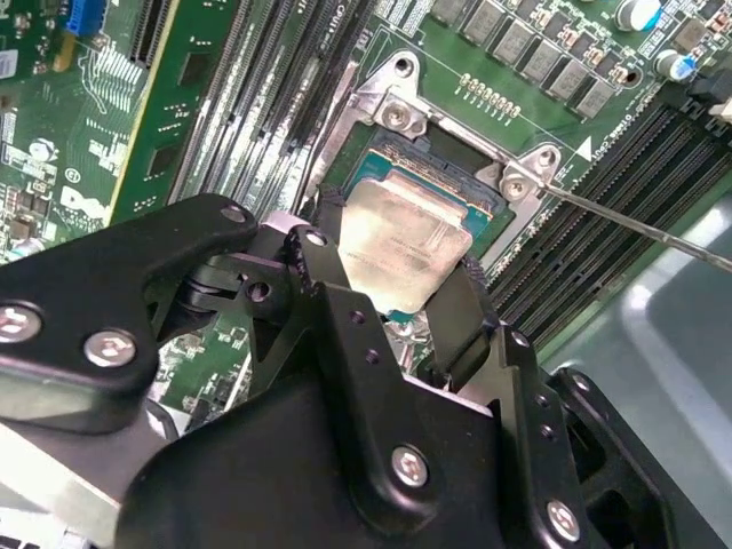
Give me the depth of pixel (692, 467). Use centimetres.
That's 13.1 centimetres.

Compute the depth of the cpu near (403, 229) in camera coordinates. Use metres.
Maybe 0.141 metres.

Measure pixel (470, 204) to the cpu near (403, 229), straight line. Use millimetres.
24 millimetres or so.

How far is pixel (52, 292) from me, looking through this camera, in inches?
It's roughly 2.4 inches from the lens.

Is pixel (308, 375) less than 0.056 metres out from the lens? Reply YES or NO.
NO

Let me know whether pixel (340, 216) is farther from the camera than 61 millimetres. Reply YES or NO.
YES

